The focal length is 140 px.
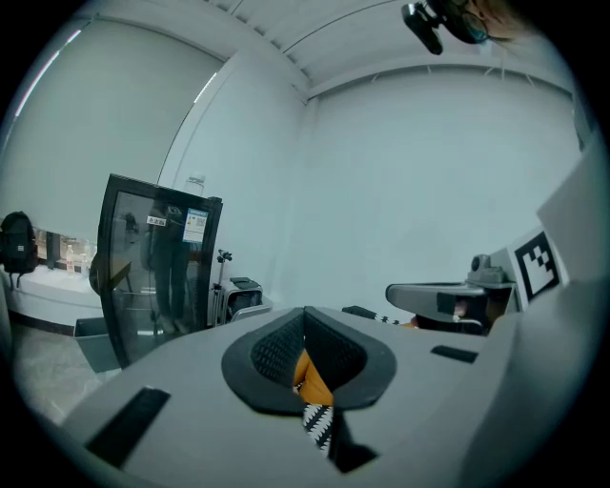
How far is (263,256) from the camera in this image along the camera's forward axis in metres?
1.270

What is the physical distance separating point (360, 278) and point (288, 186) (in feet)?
3.491

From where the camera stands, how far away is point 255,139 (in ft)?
3.499

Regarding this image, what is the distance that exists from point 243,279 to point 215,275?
0.217m

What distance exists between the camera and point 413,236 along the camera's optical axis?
0.750 m

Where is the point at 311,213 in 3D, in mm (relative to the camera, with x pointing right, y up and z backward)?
(56, 244, -1210)

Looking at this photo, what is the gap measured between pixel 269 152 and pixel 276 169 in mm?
174

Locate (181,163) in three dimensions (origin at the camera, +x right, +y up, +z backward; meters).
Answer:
(-0.826, 0.526, -0.722)

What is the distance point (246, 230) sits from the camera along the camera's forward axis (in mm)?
1137

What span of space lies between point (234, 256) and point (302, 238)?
1.901ft

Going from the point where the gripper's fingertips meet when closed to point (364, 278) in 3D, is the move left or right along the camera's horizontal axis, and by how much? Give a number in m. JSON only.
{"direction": "right", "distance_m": 0.383}

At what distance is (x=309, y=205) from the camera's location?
123.2 cm

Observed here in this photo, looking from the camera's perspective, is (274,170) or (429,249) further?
(274,170)

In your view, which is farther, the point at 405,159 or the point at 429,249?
the point at 405,159

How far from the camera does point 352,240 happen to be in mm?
974

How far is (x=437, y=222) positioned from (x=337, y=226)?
2.148 ft

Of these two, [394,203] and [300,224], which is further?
[300,224]

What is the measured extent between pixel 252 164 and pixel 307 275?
1038mm

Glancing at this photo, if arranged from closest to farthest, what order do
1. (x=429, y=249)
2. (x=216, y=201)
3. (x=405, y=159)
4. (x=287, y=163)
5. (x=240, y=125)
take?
(x=216, y=201)
(x=429, y=249)
(x=405, y=159)
(x=240, y=125)
(x=287, y=163)

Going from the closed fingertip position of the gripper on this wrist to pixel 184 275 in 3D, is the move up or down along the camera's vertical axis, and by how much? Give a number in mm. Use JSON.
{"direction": "down", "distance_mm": 64}

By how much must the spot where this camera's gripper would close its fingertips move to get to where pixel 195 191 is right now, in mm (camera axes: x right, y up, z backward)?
(-429, 249, -354)

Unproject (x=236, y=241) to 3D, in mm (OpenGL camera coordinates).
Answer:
(-543, 0, -1093)

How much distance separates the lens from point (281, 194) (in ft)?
4.363

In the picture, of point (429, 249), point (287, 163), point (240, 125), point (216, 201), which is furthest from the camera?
point (287, 163)

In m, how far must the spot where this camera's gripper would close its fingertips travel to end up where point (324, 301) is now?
1.007

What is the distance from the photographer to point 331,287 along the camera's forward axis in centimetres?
101.5

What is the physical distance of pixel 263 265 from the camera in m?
1.278
